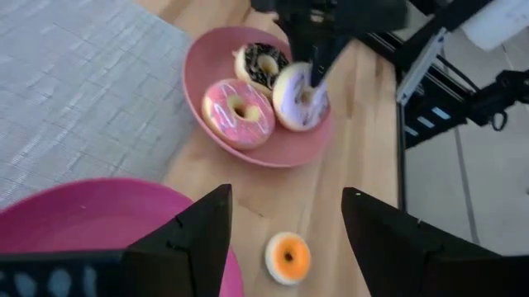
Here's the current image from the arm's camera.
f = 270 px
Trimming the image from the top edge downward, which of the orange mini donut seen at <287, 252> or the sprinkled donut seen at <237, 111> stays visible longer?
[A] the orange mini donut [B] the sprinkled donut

A

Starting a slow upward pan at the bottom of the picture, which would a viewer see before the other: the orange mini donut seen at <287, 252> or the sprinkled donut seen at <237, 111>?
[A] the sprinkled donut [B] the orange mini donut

B

